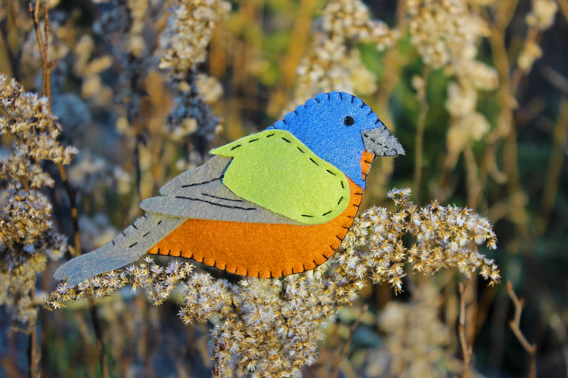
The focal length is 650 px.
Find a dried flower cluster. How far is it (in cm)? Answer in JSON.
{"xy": [312, 295], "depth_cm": 21.6}
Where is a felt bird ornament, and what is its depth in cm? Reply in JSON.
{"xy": [259, 196], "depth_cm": 21.6}
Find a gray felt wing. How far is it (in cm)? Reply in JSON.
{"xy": [208, 197], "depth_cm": 21.9}
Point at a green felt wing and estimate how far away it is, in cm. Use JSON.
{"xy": [285, 177], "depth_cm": 21.8}
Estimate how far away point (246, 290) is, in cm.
21.8
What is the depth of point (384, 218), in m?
0.22
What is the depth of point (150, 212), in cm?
22.0
